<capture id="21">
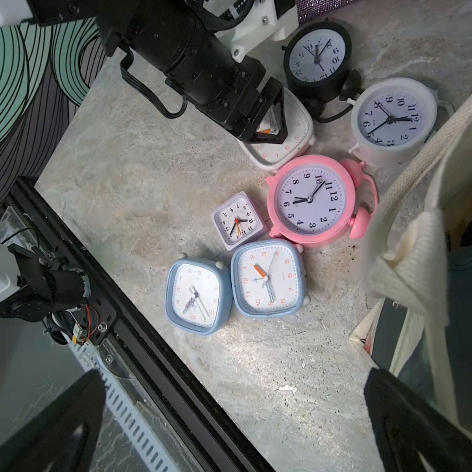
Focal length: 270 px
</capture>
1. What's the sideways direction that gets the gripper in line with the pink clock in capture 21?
right
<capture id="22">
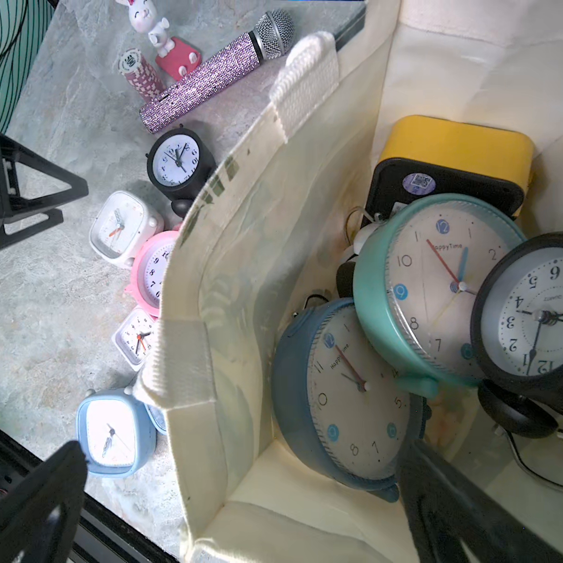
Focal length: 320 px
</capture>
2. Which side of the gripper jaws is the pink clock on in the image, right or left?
left
